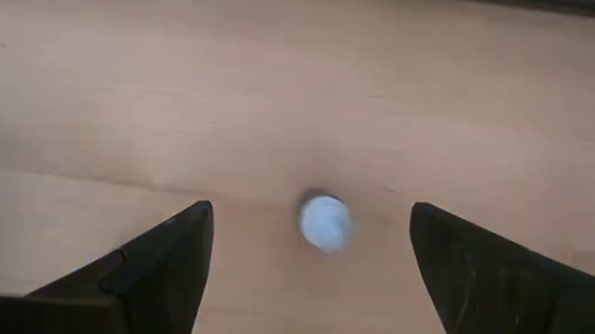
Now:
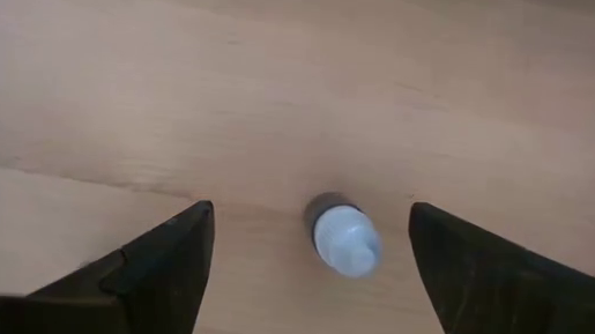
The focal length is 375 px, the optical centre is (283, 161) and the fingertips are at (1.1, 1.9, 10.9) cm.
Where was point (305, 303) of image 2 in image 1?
[301, 285]
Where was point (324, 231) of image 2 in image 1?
[314, 222]
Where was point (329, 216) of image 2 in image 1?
[318, 209]
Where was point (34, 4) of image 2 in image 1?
[65, 37]
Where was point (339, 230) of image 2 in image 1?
[328, 222]
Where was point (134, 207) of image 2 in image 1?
[150, 204]
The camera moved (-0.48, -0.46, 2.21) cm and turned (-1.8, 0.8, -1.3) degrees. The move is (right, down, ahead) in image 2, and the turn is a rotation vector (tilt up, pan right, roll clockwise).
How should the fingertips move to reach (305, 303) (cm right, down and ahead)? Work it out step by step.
Match in image 1: (301, 285)
Lens distortion: small
With the camera's turn undone = (301, 285) rotated by (1.8, -0.8, 1.3) degrees = (293, 272)
Disparity in y = 272 − 303 = -31 px
Pixels from centre = 272 − 161 = 111 px
Depth = (focal length × move down − pixels from centre × move ahead) ÷ disparity = (375 × (-0.46) − 111 × 2.21) ÷ (-31) = (-172.5 − 245.31) ÷ (-31) = -417.81 ÷ (-31) = 13.5 cm
Right of the camera = (x − centre x) × depth ÷ focal length = (305 − 283) × 13.5 ÷ 375 = 0.8 cm
Down from the camera = (y − centre y) × depth ÷ focal length = (303 − 161) × 13.5 ÷ 375 = 5.1 cm
From the fingertips = (right, down, depth) − fingertips = (0.8, 5.1, 13.5) − (1.1, 1.9, 10.9) = (-0.3, 3.2, 2.6) cm
Would closing now pinch that exact spot? no
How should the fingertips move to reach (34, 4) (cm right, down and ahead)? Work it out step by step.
Match in image 1: (65, 37)
Lens distortion: small
With the camera's turn undone = (65, 37) rotated by (1.8, -0.8, 1.3) degrees = (58, 18)
Disparity in x = 58 − 34 = 24 px
Pixels from centre = 58 − 283 = -225 px
Depth = (focal length × move right − pixels from centre × move ahead) ÷ disparity = (375 × (-0.48) − (-225) × 2.21) ÷ 24 = (-180 − (-497.25)) ÷ 24 = 317.25 ÷ 24 = 13.2 cm
Right of the camera ≈ -8.9 cm
Down from the camera ≈ -5.6 cm
From the fingertips = (right, down, depth) − fingertips = (-8.9, -5.6, 13.2) − (1.1, 1.9, 10.9) = (-10.0, -7.5, 2.3) cm
Would closing now pinch that exact spot? no
